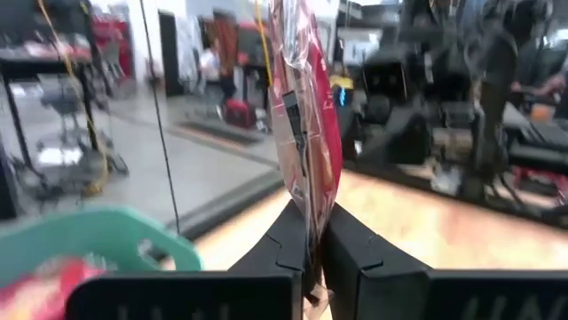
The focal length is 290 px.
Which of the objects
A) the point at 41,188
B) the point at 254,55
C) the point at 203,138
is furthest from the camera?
the point at 254,55

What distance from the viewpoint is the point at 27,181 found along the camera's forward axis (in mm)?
2299

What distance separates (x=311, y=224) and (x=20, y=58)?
9.658ft

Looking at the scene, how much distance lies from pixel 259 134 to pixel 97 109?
2.082 metres

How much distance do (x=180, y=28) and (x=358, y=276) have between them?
17.441 ft

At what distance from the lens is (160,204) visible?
7.409 ft

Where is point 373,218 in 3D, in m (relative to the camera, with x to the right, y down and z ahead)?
(0.170, 0.108, 0.562)

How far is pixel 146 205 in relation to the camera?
7.268ft

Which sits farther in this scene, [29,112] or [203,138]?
[203,138]

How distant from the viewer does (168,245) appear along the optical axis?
26.9cm

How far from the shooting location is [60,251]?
278mm

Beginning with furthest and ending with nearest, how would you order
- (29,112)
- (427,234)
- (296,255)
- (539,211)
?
(29,112)
(539,211)
(427,234)
(296,255)

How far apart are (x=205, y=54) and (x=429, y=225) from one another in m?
4.869

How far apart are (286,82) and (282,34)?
0.014 meters

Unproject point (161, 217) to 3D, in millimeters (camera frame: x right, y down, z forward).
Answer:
(-904, 396, 2082)

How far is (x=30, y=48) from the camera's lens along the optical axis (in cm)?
214.6

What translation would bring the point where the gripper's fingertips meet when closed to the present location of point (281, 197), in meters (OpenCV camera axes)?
(-0.020, 0.055, 0.506)

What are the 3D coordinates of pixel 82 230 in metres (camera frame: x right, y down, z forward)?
(-0.208, 0.069, 0.290)

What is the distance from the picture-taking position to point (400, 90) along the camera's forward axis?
296 mm

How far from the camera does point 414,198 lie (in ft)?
2.157

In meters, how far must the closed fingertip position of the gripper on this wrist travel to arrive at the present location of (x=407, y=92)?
0.236

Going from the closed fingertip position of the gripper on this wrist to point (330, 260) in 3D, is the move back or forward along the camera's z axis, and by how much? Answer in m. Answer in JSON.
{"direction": "back", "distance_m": 0.029}

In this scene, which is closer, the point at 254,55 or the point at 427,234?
the point at 427,234

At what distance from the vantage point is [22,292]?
23.9cm

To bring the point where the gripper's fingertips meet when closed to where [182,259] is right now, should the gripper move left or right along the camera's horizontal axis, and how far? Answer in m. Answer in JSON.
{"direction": "left", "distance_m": 0.104}

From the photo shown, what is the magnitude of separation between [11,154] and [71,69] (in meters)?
0.886
